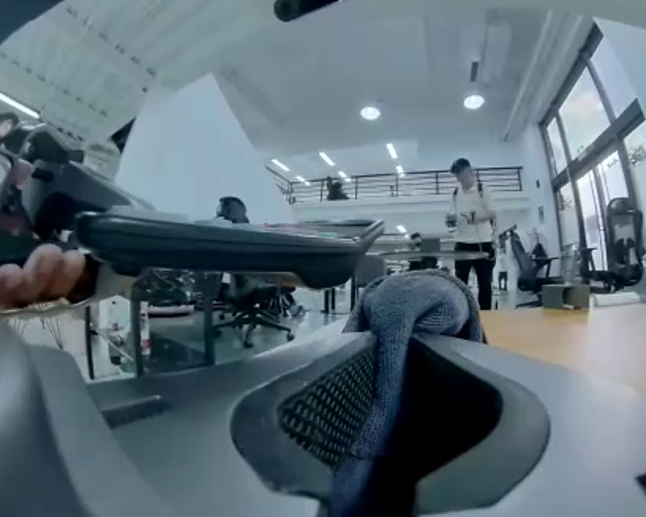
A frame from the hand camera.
Ranking the spot at pixel column 471, row 60 and the spot at pixel column 504, row 38 by distance from the camera, which comes out farther?
A) the spot at pixel column 504, row 38
B) the spot at pixel column 471, row 60

B

Find the distance between the spot at pixel column 607, row 162 and the camera.
A) 86 centimetres
B) 182 centimetres

B

Range to the spot at pixel column 474, row 24?
A) 141 centimetres
B) 254 centimetres

B

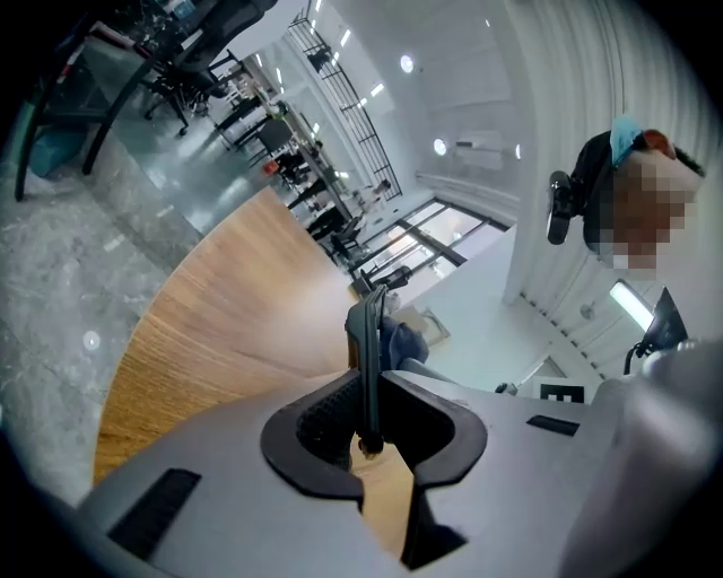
Ranking the spot at pixel column 295, row 227 and the spot at pixel column 341, row 348 by distance from the camera, which comes out farther?
A) the spot at pixel column 341, row 348
B) the spot at pixel column 295, row 227

B

Find the distance between the spot at pixel column 487, row 261 and the camera.
A) 323 centimetres
B) 480 centimetres
C) 217 centimetres
D) 713 centimetres

A

Range to the spot at pixel column 262, row 244?
A) 4 centimetres
B) 30 centimetres
C) 8 centimetres
D) 15 centimetres

B

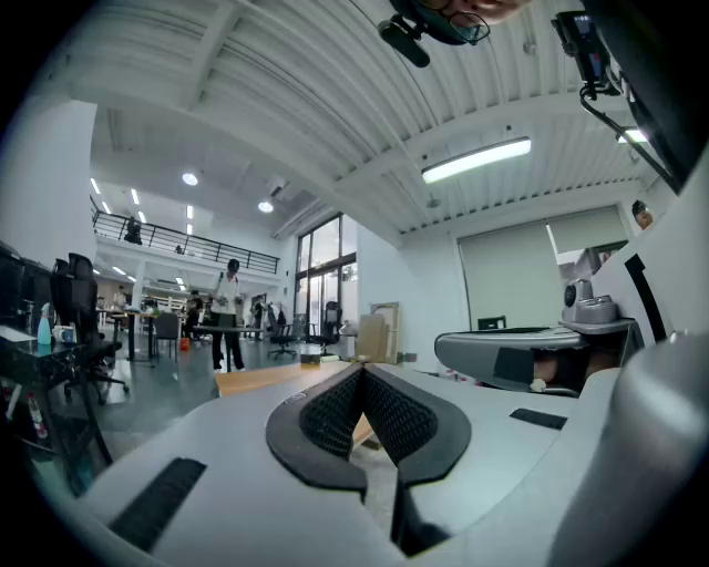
Ranking the spot at pixel column 409, row 136 and the spot at pixel column 273, row 220 by distance from the camera, which comes out farther?
A) the spot at pixel column 273, row 220
B) the spot at pixel column 409, row 136

A

Find the distance between the spot at pixel column 390, row 284 and the camera.
A) 658 centimetres
B) 201 centimetres
C) 111 centimetres
D) 363 centimetres

D

Range to the spot at pixel column 491, row 269?
A) 965 centimetres
B) 261 centimetres
C) 135 centimetres
D) 502 centimetres

B

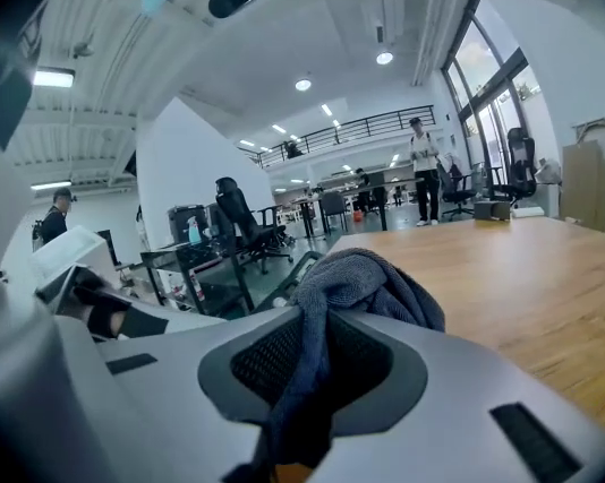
Ranking the spot at pixel column 367, row 102 and the spot at pixel column 195, row 230 by distance from the camera, which comes out farther?
A) the spot at pixel column 195, row 230
B) the spot at pixel column 367, row 102

B

Find the distance between the spot at pixel column 263, row 160 and the camera.
A) 1371 centimetres
B) 702 centimetres

B

Range to the spot at pixel column 258, row 128?
A) 625 centimetres
B) 1003 centimetres

A

